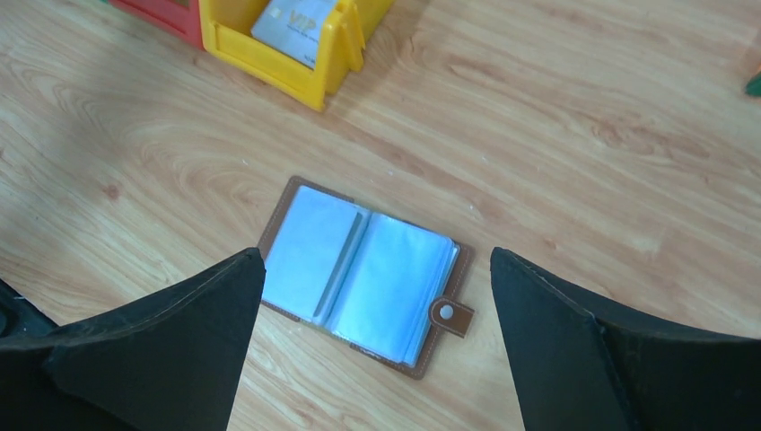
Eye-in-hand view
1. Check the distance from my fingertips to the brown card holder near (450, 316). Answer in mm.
Roughly 132mm.
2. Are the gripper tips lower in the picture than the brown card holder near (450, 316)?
No.
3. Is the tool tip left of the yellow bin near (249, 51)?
no
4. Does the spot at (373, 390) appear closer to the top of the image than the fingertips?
No.
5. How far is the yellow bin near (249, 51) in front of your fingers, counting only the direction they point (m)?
0.211m or so.
